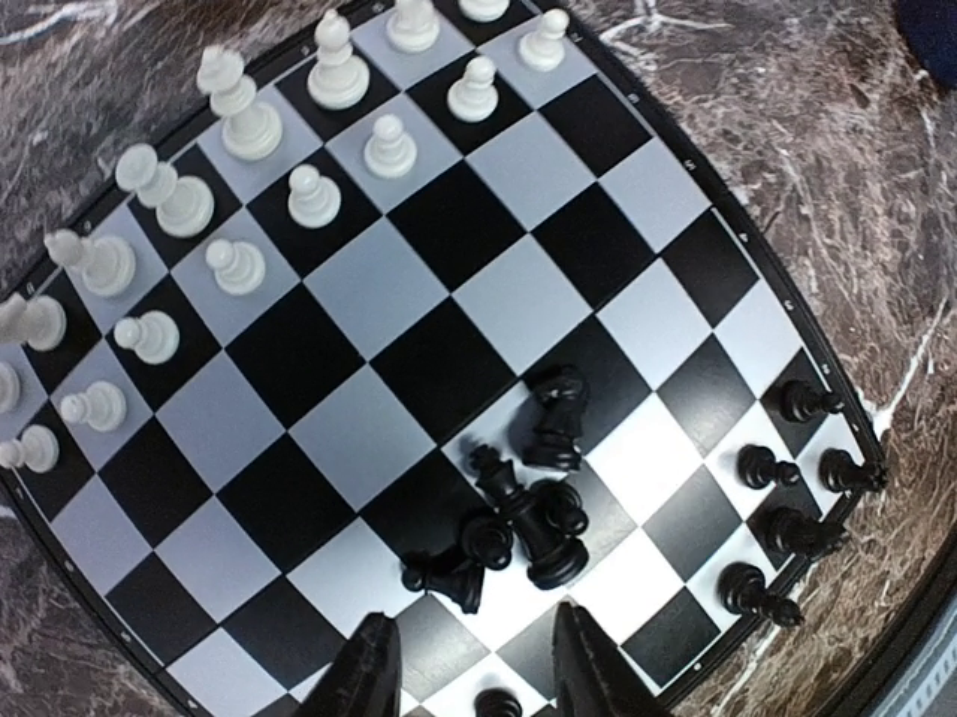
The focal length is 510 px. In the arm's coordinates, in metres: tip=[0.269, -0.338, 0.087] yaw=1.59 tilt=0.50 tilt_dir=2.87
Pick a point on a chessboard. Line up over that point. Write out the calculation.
Chessboard: pixel (231, 529)
Where the gripper would land: (447, 551)
Gap right in the picture ≈ -0.067 m
Gap up in the picture ≈ 0.006 m
Picture right, in the arm's axes = (cos(yaw), sin(yaw)) = (cos(1.59), sin(1.59)) = (-0.019, 1.000)
Picture up, in the arm's axes = (-sin(yaw), cos(yaw)) = (-1.000, -0.019)
Move = gap right × picture right + gap up × picture up = -0.067 × (-0.019, 1.000) + 0.006 × (-1.000, -0.019) = (-0.005, -0.067) m
Goal = tip + move = (0.269, -0.338) + (-0.005, -0.067) = (0.264, -0.405) m
Length of the move = √((-0.005)² + (-0.067)²) = 0.067 m
Lined up already (within 0.02 m)? 0.067 ≥ 0.02, so no
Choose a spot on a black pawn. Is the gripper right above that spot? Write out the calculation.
Black pawn: pixel (742, 589)
Where the gripper would land: (447, 551)
Gap right in the picture ≈ 0.102 m
Gap up in the picture ≈ -0.025 m
Picture right, in the arm's axes = (cos(yaw), sin(yaw)) = (cos(1.59), sin(1.59)) = (-0.019, 1.000)
Picture up, in the arm's axes = (-sin(yaw), cos(yaw)) = (-1.000, -0.019)
Move = gap right × picture right + gap up × picture up = 0.102 × (-0.019, 1.000) + (-0.025) × (-1.000, -0.019) = (0.023, 0.102) m
Goal = tip + move = (0.269, -0.338) + (0.023, 0.102) = (0.292, -0.236) m
Length of the move = √(0.023² + 0.102²) = 0.105 m
Lined up (within 0.02 m)? 0.105 ≥ 0.02, so no
